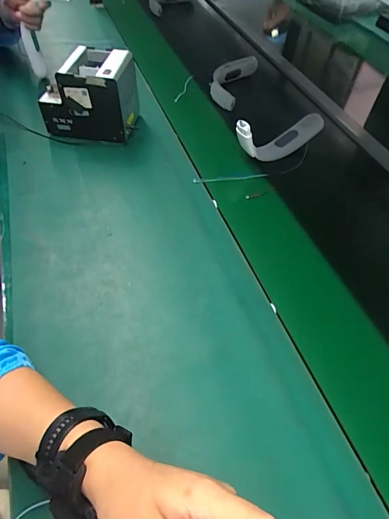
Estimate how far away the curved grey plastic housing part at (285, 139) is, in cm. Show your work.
Endpoints: (235, 133), (324, 125)
True size ≈ 19.0 cm
Size in the image = √((324 − 235)² + (133 − 125)²) = 89 px
Focal length ≈ 350 px
Distance = focal length × true size ÷ size in the image = 350 × 19.0 ÷ 89 = 74.7 cm
